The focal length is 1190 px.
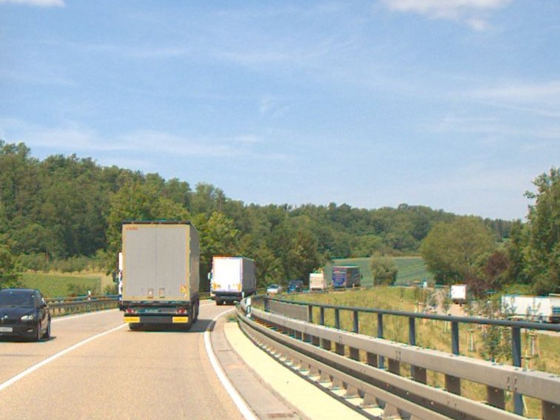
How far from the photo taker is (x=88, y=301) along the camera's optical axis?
7371cm

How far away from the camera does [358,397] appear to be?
16.1m

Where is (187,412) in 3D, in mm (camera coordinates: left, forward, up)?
(1186, 15265, -2500)

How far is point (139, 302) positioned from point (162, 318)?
3.32 ft

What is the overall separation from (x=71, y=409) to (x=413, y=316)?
5.05m

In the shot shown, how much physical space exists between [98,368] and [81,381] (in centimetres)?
329

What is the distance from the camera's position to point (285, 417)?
592 inches

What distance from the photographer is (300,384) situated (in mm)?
18602

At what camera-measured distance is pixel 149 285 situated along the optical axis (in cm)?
4305

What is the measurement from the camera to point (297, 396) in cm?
1682

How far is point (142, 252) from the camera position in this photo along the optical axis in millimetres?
43085

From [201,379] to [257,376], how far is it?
4.02ft

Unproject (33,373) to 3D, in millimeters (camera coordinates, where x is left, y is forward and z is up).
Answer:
(4584, 21814, -2903)

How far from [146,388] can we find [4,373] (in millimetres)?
4106

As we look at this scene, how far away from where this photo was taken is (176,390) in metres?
18.6

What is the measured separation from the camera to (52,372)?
2201 centimetres

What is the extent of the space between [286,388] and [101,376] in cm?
462

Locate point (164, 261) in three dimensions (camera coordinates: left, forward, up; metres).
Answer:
(4.19, 43.13, -1.78)
